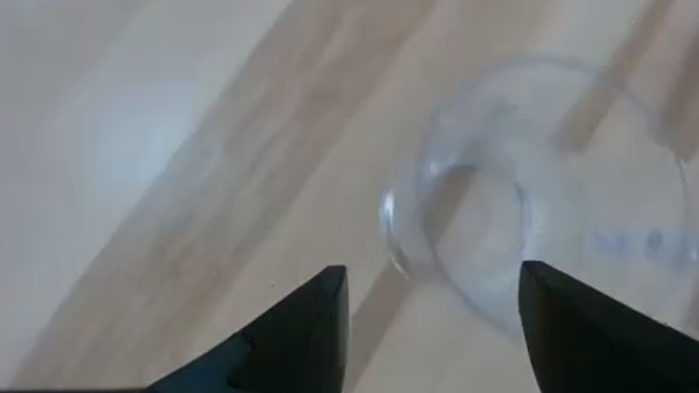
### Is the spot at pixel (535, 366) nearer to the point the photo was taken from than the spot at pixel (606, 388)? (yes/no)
No

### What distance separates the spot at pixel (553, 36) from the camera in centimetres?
21.9

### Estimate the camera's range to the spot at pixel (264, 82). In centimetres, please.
20.7

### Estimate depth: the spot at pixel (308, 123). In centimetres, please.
20.6

